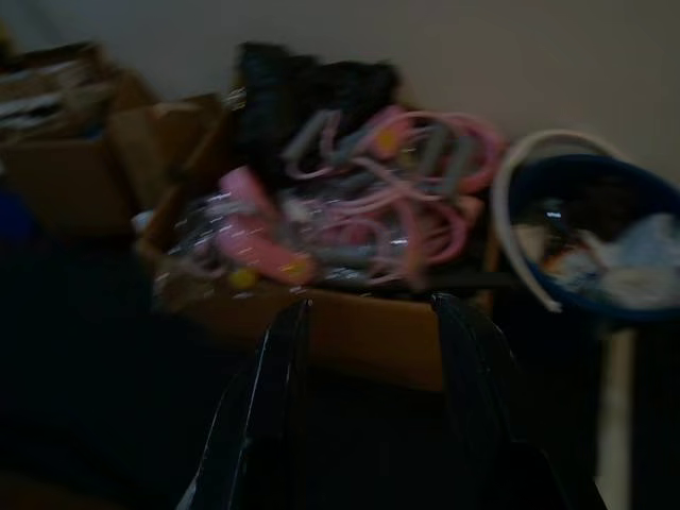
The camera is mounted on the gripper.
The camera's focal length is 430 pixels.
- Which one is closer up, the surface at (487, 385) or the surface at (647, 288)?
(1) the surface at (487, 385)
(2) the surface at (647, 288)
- 1
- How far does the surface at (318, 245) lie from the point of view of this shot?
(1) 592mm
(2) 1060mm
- 1
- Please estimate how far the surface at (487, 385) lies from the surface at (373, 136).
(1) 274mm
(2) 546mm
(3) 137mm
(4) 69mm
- 2
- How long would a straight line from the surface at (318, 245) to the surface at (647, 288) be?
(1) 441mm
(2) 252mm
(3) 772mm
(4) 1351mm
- 1
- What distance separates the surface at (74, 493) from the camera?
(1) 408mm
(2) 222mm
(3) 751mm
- 3
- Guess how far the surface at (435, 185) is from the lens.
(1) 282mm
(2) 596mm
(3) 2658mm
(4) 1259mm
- 2
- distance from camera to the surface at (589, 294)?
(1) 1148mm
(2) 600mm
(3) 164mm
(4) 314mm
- 2
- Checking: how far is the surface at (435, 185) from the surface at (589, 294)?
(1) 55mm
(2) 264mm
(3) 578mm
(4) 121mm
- 2
